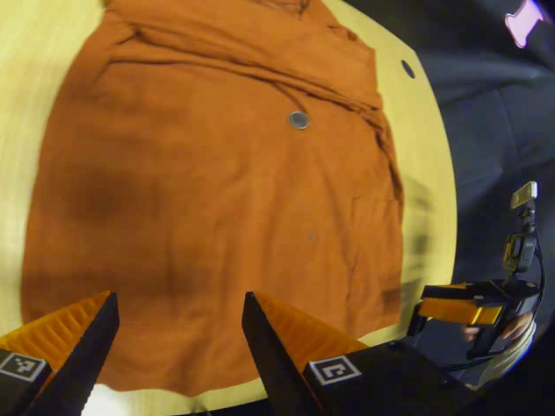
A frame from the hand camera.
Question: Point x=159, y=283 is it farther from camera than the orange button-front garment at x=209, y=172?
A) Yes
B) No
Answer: B

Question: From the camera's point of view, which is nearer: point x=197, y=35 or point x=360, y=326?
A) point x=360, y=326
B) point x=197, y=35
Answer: B

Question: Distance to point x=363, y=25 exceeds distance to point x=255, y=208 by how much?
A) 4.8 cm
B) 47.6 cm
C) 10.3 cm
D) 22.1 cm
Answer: D

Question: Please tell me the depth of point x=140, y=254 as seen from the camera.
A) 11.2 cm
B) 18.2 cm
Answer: B

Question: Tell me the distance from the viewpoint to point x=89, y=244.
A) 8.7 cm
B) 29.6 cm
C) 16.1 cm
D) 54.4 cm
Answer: C

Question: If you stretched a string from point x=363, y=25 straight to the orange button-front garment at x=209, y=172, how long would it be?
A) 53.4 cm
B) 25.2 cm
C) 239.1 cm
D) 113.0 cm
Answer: A

